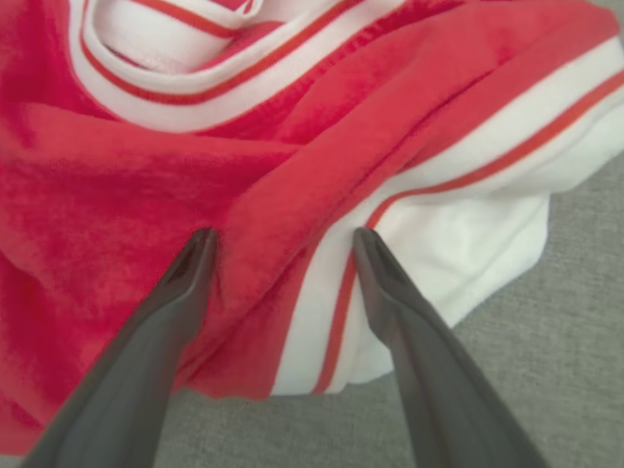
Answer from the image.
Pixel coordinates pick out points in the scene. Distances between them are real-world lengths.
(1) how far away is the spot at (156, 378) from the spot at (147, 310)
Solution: 0.014 metres
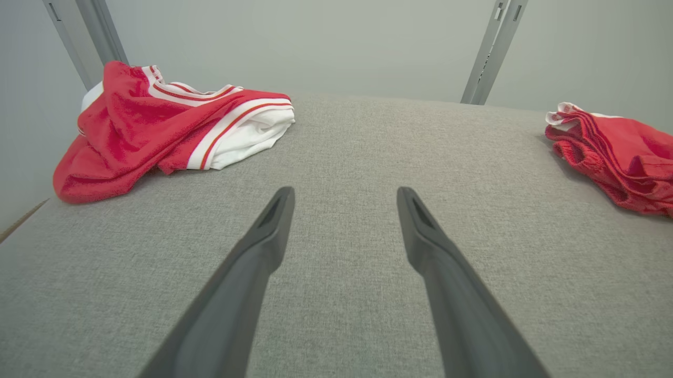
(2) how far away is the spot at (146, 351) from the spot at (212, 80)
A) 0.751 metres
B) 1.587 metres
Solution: A) 0.751 metres
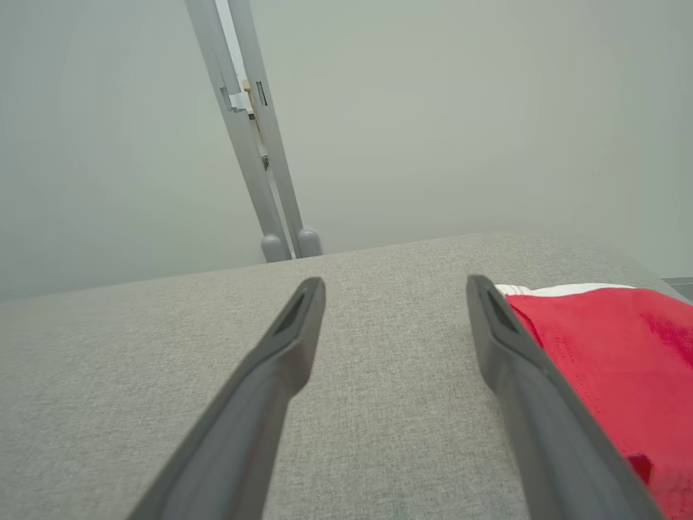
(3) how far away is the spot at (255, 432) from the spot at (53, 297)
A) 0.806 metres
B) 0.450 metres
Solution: B) 0.450 metres
